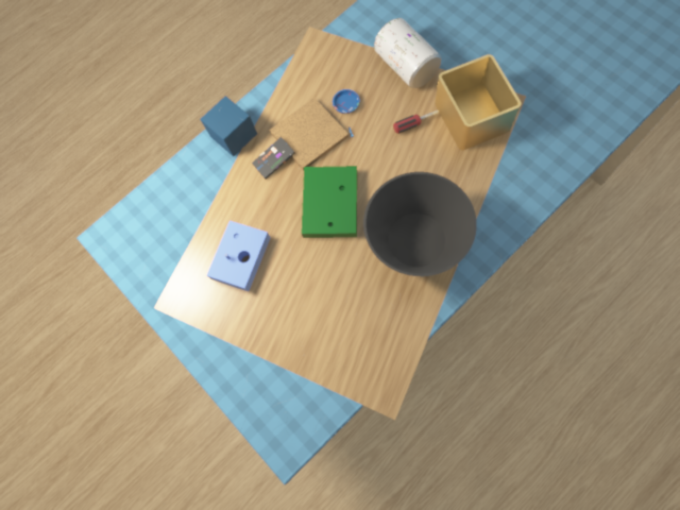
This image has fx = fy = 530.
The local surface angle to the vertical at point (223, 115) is 90 deg.
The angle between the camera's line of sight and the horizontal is 72 deg.
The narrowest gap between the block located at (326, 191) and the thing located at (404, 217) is 39 millimetres.
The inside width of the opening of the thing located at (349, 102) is 45 millimetres.
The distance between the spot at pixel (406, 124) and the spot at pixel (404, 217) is 172 millimetres.
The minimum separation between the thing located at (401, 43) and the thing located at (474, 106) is 38 millimetres.
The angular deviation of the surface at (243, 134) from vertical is 0 deg.
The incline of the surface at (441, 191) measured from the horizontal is 67 deg.
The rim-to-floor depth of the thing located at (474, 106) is 75 millimetres.
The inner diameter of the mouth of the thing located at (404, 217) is 165 millimetres.
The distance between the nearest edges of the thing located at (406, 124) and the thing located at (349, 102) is 76 millimetres.
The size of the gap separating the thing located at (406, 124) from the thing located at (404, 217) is 136 millimetres.
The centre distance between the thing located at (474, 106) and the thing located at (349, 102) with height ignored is 231 millimetres.
